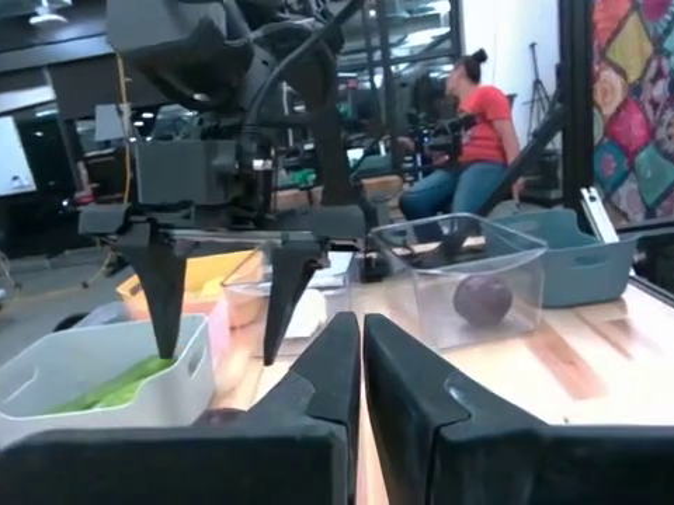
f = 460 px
viewer distance to point 97,146: 3.95m
which nearer point 32,117 or point 427,180: point 427,180
depth margin point 518,76 over point 570,359: 3.75m
